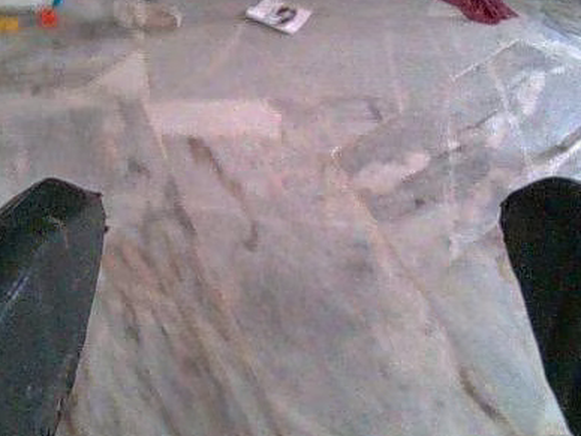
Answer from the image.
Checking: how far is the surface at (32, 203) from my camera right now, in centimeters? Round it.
8 cm
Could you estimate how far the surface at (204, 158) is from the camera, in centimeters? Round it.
114 cm
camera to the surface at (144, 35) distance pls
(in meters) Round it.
1.35 m
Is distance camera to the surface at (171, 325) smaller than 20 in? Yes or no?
no
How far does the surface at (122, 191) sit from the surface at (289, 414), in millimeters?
473 mm
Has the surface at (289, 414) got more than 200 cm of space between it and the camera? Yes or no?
no
